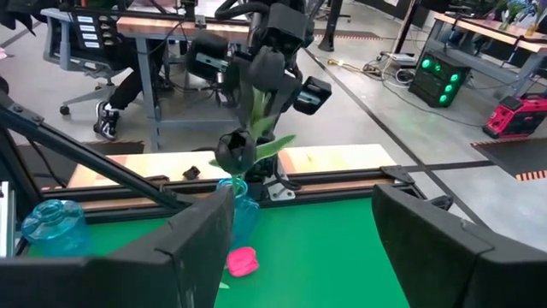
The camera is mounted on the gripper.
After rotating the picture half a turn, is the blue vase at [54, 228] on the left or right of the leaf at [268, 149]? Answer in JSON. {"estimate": "right"}
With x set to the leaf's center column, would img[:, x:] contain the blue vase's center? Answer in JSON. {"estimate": "no"}
